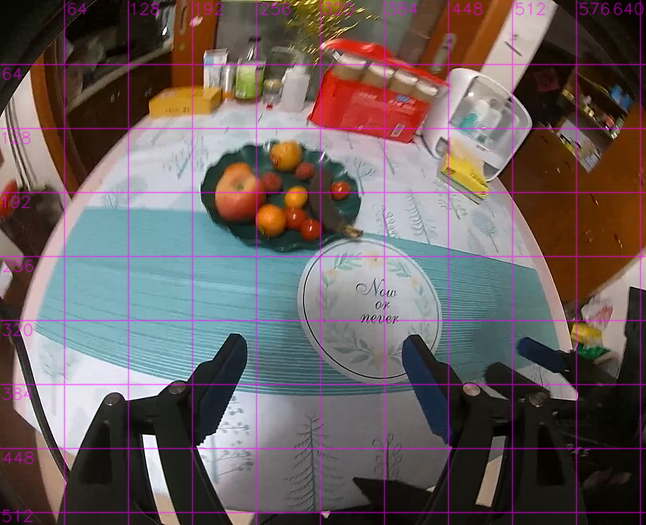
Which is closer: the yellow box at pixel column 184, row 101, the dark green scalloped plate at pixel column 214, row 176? dark green scalloped plate
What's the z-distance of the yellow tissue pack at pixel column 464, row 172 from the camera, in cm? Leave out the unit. 49.0
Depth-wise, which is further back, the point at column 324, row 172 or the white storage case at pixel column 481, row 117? white storage case at pixel column 481, row 117
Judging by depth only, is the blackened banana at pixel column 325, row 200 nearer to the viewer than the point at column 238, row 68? yes
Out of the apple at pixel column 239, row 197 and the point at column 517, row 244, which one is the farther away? point at column 517, row 244
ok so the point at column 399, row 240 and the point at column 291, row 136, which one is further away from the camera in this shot point at column 291, row 136
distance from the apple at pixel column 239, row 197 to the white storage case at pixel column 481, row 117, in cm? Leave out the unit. 69.9
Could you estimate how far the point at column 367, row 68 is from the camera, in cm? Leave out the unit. 39.0
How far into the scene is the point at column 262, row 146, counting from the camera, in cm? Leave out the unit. 39.3
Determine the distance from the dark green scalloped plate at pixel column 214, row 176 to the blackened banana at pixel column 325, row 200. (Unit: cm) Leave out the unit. 17.7
